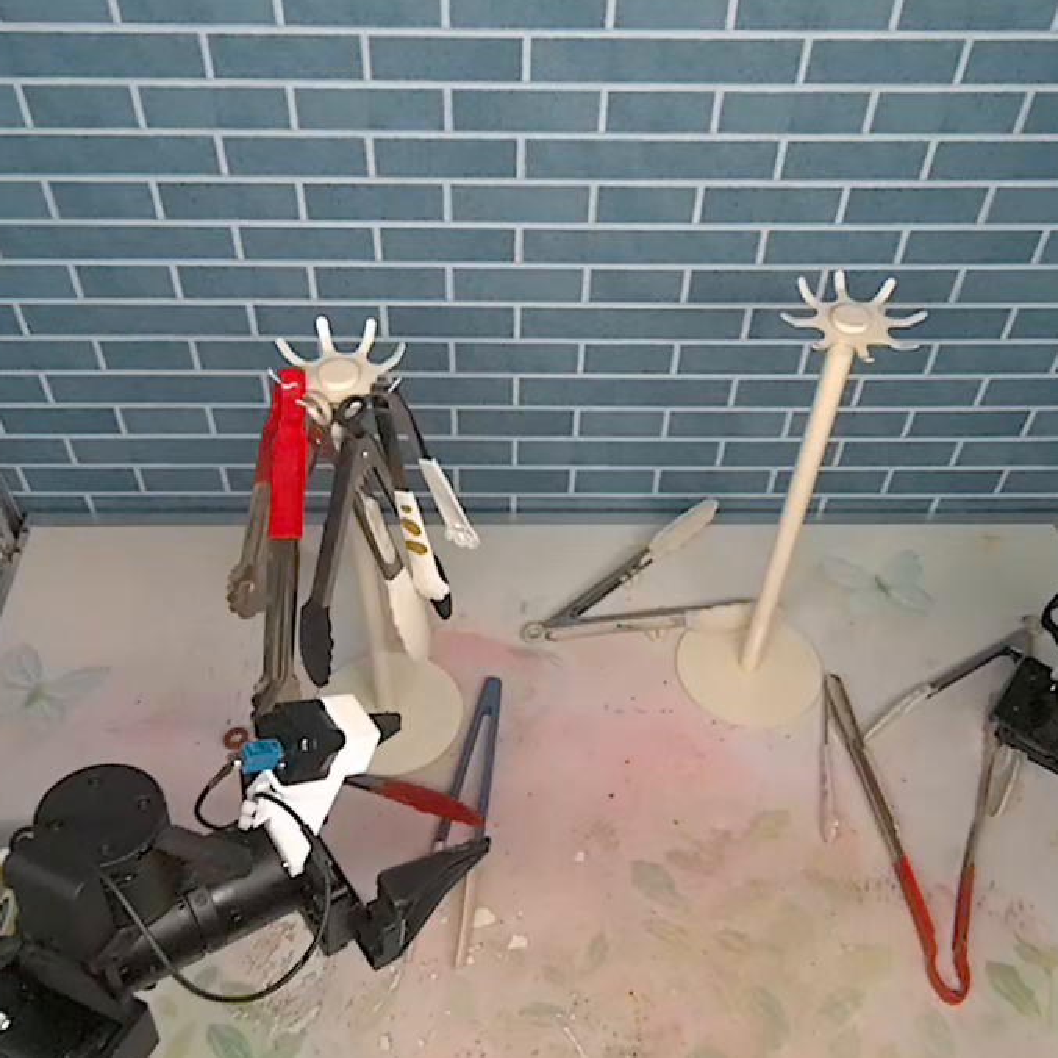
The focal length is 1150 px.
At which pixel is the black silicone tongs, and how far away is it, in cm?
(371, 436), 75.9 cm
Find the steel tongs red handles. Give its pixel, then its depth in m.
(849, 721), 1.057 m
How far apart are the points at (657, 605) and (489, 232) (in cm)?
39.3
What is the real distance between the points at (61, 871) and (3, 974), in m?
0.088
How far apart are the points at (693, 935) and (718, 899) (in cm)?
4.2
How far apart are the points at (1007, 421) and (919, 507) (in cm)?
13.2
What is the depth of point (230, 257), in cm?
102.9
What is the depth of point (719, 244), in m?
1.017
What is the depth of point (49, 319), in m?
1.078
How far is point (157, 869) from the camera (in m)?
0.522
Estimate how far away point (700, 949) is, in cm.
93.1
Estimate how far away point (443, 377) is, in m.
1.130
